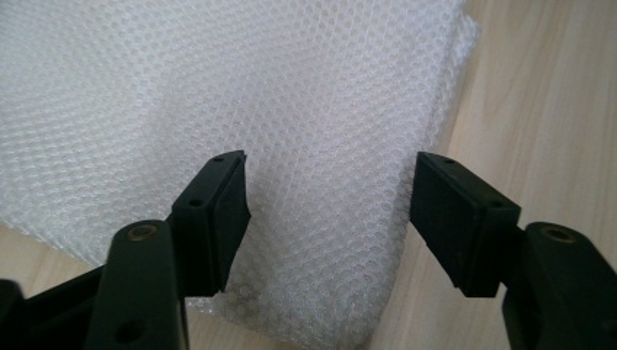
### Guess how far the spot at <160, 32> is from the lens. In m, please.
0.153 meters

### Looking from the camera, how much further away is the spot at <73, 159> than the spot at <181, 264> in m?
0.064 meters

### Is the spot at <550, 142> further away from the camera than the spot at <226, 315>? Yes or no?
Yes

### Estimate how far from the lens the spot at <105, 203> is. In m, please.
0.124 meters

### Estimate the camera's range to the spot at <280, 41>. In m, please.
0.153 meters

